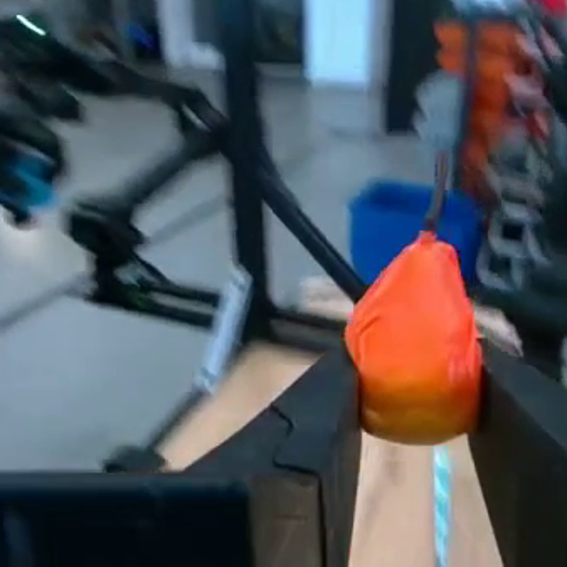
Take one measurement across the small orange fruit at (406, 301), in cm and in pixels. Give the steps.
Physical span ≈ 2.1 cm
Edge pixels: (352, 311), (465, 292)
Span in the image = √((465 - 352)² + (311 - 292)²) = 115 px
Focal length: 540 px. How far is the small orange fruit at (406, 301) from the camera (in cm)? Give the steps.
Distance from the camera = focal length × physical span / span in the image = 540 × 2.1 / 115 = 9.9 cm
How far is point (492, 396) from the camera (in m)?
0.085
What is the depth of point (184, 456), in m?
0.544
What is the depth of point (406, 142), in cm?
424.4
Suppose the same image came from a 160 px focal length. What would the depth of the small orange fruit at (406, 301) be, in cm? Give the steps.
Distance from the camera = focal length × physical span / span in the image = 160 × 2.1 / 115 = 2.9 cm
